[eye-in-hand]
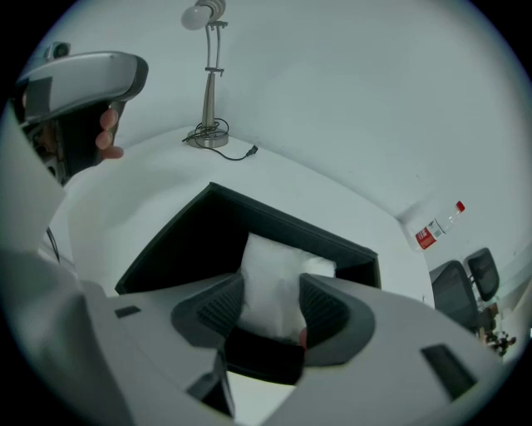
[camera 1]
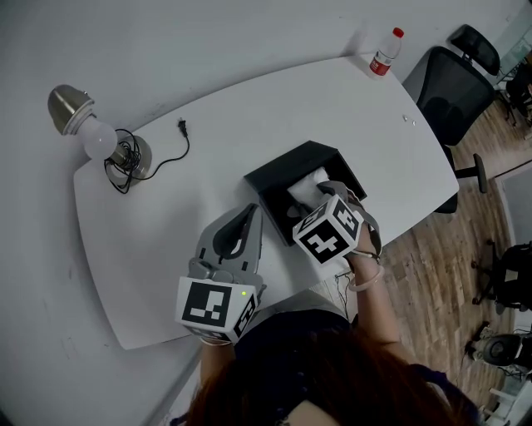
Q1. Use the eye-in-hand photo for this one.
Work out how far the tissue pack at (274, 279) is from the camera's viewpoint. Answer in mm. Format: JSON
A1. {"estimate_mm": 110}

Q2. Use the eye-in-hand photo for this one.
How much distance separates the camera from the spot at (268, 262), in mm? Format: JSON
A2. {"estimate_mm": 117}

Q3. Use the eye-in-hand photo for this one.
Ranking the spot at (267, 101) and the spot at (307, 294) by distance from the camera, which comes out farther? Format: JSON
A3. {"estimate": "spot at (267, 101)"}

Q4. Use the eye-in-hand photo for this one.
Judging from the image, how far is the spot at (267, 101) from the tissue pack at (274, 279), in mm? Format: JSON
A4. {"estimate_mm": 511}

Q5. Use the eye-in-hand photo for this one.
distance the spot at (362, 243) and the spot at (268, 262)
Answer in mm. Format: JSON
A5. {"estimate_mm": 258}

